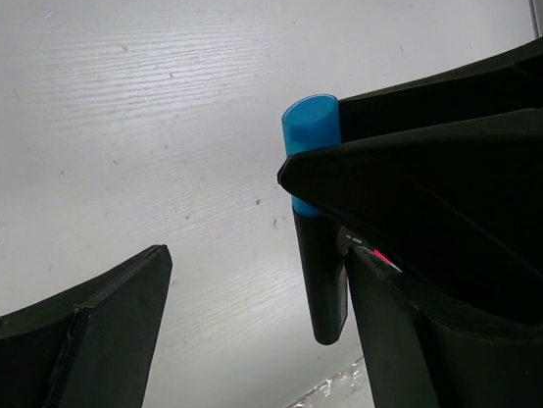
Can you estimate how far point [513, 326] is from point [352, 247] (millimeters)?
My estimate is 71 millimeters.
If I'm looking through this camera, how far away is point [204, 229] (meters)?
It's about 0.341 meters away.
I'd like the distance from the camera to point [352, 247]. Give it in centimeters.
13.9 centimeters or so.
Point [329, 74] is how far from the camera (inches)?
16.2 inches from the camera.
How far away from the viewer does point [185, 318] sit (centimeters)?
Maybe 33.2 centimeters.
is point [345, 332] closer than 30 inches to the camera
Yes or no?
yes
